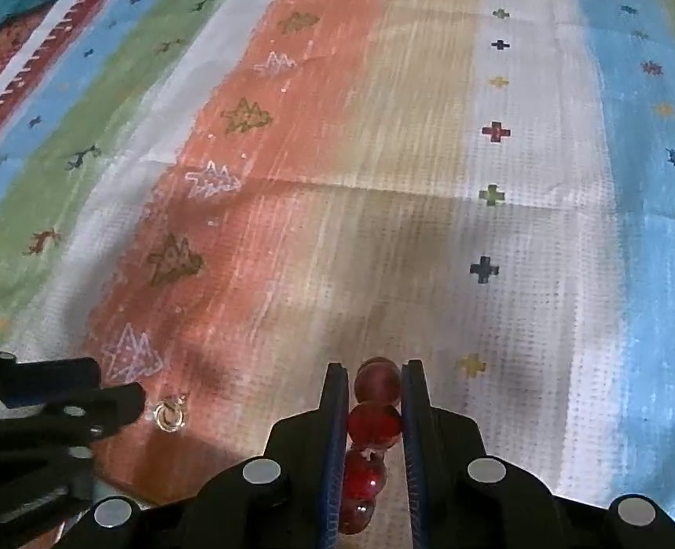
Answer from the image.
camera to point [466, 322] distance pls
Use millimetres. Its depth is about 251 mm.
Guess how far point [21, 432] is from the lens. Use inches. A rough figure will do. Roughly 5 in.
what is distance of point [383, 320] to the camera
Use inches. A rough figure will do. Maybe 10 in.
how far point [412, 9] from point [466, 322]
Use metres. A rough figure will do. About 0.32 m, straight-line.
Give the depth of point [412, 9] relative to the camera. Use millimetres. That's 407 mm.
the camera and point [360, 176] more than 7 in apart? yes
